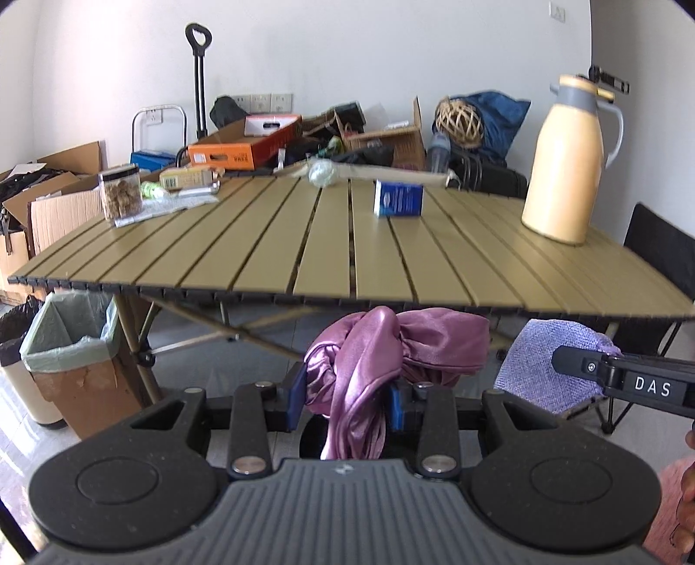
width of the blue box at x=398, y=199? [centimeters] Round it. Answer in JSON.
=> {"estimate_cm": 5}
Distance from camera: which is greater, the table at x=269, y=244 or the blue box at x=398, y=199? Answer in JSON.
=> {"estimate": "blue box"}
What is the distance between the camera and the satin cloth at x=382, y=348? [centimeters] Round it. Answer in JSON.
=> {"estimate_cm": 13}
